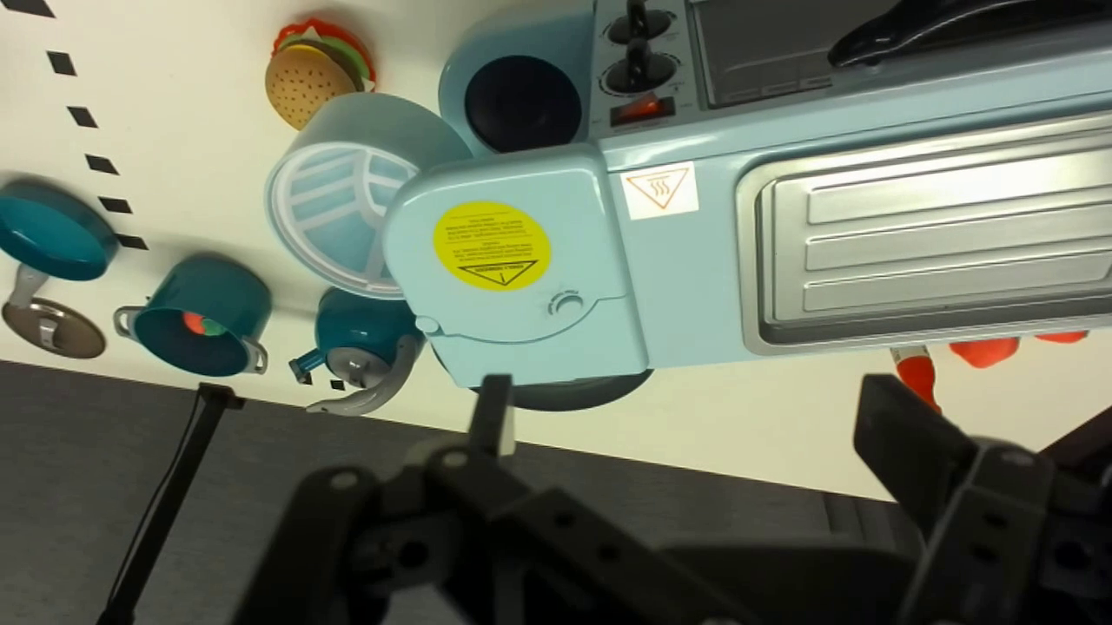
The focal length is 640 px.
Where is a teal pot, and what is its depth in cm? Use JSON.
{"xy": [201, 312], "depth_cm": 62.3}
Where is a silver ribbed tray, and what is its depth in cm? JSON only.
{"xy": [947, 225], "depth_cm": 32.0}
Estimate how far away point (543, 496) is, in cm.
9.8
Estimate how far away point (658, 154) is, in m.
0.303
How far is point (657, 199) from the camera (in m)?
0.320
